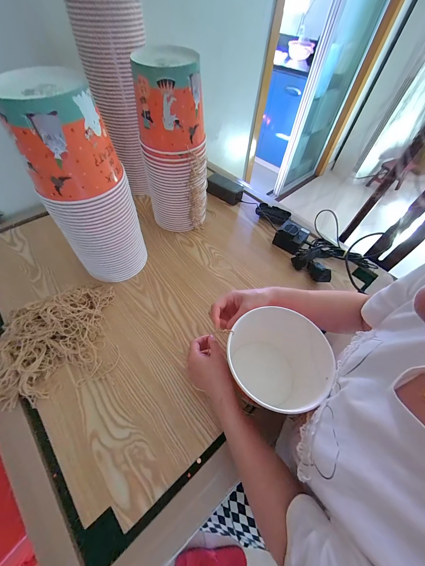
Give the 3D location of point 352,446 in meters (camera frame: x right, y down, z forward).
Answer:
(0.142, 0.168, 0.216)

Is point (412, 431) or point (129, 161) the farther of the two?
point (129, 161)

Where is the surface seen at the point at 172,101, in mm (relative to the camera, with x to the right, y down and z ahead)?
(-79, -349, 436)

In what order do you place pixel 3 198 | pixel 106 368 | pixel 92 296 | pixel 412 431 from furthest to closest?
pixel 3 198 > pixel 92 296 > pixel 106 368 > pixel 412 431

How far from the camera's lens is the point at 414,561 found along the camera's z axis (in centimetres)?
13.4

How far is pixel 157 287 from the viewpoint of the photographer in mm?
557

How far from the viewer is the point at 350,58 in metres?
1.602

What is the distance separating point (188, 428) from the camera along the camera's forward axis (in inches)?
14.98

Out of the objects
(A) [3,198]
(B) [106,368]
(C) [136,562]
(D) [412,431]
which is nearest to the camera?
(D) [412,431]

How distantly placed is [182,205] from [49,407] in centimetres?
55.1

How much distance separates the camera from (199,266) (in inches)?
23.84

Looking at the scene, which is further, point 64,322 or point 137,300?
point 137,300

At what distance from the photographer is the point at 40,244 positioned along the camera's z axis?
62.3 centimetres

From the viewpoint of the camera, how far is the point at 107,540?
29.1 centimetres

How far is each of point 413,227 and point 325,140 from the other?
1.607 metres

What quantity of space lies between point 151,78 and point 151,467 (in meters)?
0.686

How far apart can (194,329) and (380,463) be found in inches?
14.22

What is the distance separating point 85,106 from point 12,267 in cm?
49.1

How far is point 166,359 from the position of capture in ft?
1.467

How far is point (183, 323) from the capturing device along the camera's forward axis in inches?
19.69

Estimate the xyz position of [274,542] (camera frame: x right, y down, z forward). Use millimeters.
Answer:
(78, 329, 259)

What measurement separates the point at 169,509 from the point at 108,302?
1.366 ft
